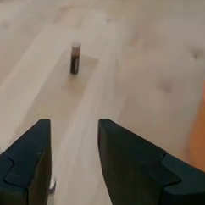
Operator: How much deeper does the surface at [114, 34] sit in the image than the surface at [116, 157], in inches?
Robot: 12.3
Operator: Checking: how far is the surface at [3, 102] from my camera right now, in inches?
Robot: 11.5
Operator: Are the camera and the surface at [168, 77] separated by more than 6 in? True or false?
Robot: True.
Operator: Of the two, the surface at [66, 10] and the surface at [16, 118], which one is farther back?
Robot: surface at [66, 10]
